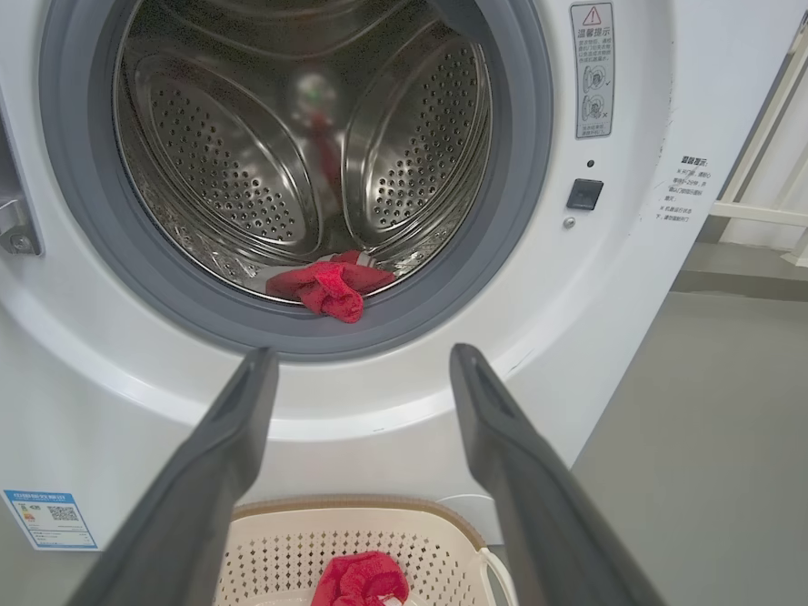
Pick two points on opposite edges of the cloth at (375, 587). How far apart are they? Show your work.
Real span ≈ 10.6 cm
Endpoints: (316, 587), (408, 587)
Apparent span = 408 − 316 = 92 px
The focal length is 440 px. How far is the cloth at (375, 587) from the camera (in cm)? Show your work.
Depth = focal length × real span / apparent span = 440 × 10.6 / 92 = 50.7 cm
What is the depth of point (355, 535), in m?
0.484
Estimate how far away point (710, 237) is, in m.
1.503
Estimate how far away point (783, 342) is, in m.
1.137
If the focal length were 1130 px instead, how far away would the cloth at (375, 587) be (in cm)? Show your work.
Depth = focal length × real span / apparent span = 1130 × 10.6 / 92 = 130.2 cm
